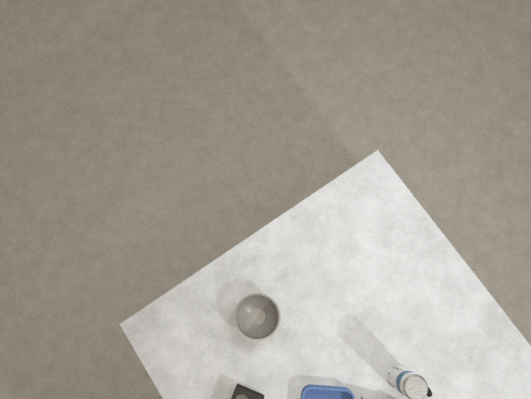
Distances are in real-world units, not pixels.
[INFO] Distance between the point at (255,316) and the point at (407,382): 371 millimetres
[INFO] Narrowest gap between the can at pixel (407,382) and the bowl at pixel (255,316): 280 millimetres
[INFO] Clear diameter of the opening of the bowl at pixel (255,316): 101 millimetres
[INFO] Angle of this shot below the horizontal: 77°
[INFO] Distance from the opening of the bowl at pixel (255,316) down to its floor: 33 millimetres
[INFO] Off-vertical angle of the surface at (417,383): 90°
